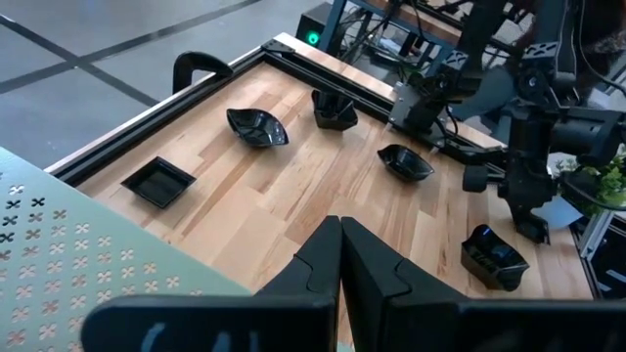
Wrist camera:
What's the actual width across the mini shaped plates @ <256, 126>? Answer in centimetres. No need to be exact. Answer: 8 cm
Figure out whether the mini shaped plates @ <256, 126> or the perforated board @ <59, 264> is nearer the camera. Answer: the perforated board
